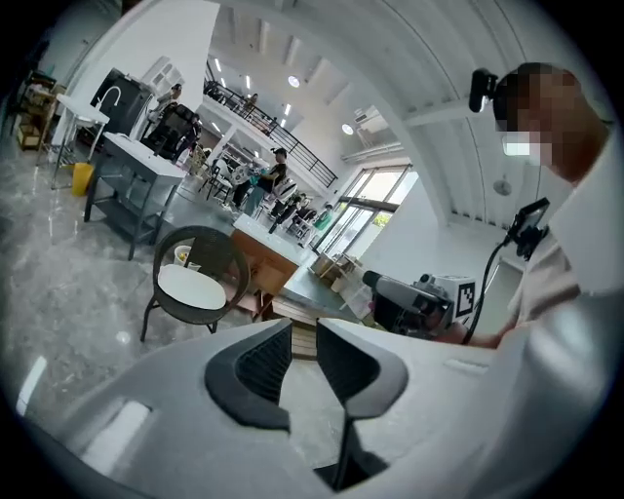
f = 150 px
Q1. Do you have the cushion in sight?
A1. Yes.

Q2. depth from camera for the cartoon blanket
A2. I can't answer that: there isn't a cartoon blanket in the photo.

